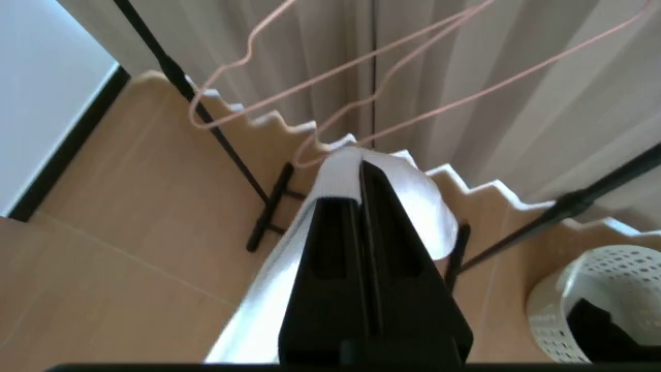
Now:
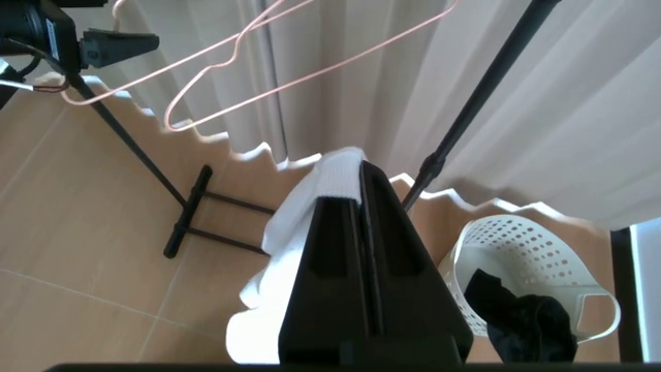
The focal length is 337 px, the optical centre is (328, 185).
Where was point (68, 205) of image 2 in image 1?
[164, 194]
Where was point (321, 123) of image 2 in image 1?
[410, 126]
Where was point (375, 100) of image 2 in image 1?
[476, 106]
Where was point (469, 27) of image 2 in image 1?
[621, 26]
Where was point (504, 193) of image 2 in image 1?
[623, 214]
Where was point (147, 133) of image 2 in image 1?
[235, 128]
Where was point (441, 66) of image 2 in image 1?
[571, 72]
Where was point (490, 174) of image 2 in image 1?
[609, 193]
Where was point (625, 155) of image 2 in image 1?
out of view
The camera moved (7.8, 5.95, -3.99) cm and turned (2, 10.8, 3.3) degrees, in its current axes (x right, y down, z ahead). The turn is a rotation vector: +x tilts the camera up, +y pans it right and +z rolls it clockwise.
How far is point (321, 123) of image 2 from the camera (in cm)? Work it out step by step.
Match in image 1: (410, 126)
Lens distortion: small
Corrected for the turn = (410, 126) rotated by (-2, -10.8, -3.3) degrees = (342, 137)
Parallax in x = 342 - 321 = 21 px
Pixels from centre = 342 - 328 = 14 px
Depth = (focal length * move right - pixels from centre * move ahead) / parallax = (337 * 7.8 - 14 * (-3.99)) / 21 = (2628.6 - (-55.86)) / 21 = 2684.46 / 21 = 127.8 cm
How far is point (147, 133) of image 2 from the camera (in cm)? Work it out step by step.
Match in image 1: (235, 128)
Lens distortion: small
Corrected for the turn = (235, 128) rotated by (-2, -10.8, -3.3) degrees = (160, 144)
Parallax in x = 160 - 147 = 13 px
Pixels from centre = 160 - 328 = -168 px
Depth = (focal length * move right - pixels from centre * move ahead) / parallax = (337 * 7.8 - (-168) * (-3.99)) / 13 = (2628.6 - 670.32) / 13 = 1958.28 / 13 = 150.6 cm
